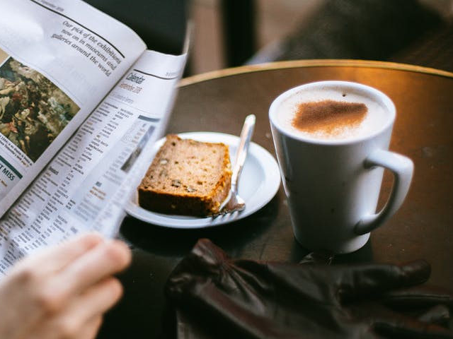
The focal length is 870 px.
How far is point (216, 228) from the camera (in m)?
0.762
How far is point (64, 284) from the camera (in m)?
0.544
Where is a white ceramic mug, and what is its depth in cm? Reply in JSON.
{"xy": [337, 161], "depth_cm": 66.3}
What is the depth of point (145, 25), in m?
0.721
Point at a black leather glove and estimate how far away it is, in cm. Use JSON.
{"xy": [316, 325], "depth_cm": 62.2}
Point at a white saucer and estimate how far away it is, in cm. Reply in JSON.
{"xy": [248, 185], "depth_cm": 79.6}
